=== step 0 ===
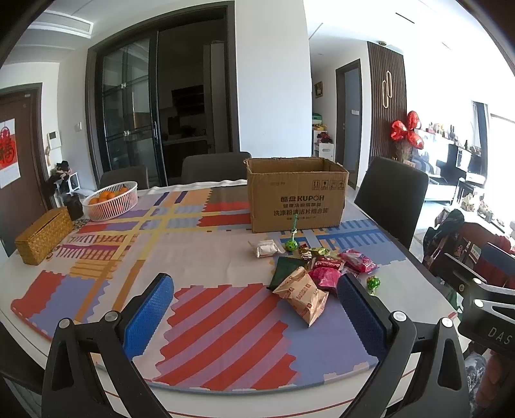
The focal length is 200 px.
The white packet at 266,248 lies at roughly 38cm from the camera.
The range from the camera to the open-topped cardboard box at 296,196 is 43cm.
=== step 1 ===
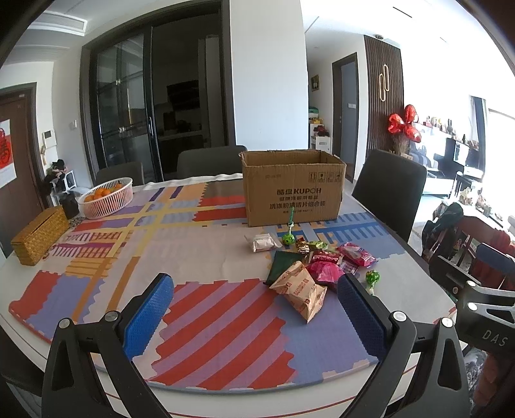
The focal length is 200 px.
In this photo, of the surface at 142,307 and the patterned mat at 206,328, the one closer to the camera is the surface at 142,307.
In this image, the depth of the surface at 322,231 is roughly 44cm.
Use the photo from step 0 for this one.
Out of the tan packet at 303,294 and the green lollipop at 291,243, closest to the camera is the tan packet.
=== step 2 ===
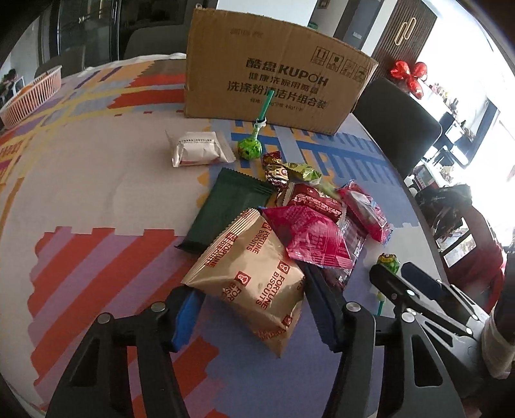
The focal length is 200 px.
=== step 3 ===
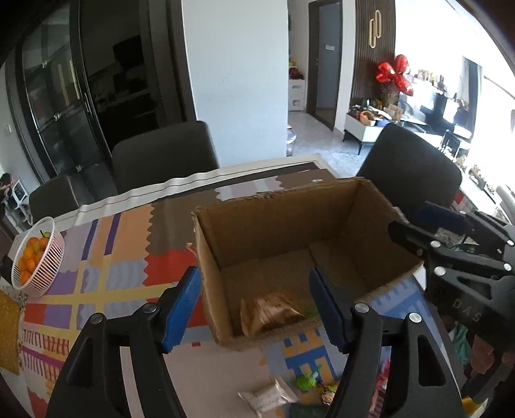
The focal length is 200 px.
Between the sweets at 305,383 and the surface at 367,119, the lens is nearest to the sweets at 305,383.
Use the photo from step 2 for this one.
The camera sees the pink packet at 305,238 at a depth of 12cm.
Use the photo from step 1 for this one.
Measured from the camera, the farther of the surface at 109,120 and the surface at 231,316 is the surface at 109,120.
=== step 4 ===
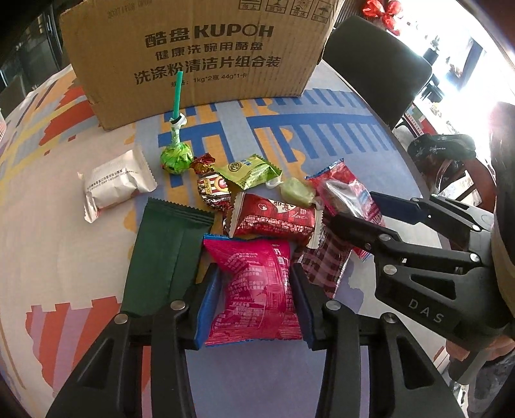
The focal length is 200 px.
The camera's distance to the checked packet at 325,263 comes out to 13cm.
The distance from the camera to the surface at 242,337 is 9cm.
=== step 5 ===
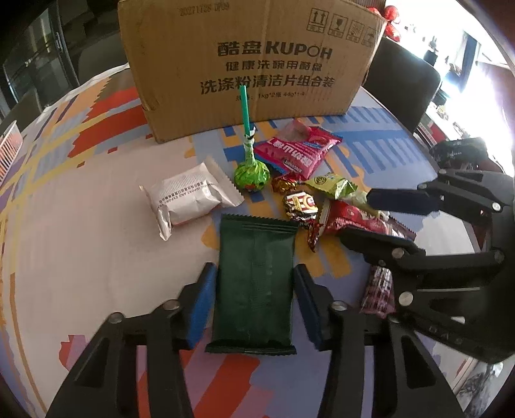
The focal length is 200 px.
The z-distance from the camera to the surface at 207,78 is 13cm.
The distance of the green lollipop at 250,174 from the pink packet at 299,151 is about 5cm.
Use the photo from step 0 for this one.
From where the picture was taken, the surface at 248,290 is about 32cm away.
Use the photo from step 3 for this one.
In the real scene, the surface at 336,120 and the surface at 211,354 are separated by 280cm, point to point.
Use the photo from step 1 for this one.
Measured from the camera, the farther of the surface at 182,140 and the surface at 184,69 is the surface at 182,140.
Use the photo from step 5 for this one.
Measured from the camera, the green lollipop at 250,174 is 14cm away.
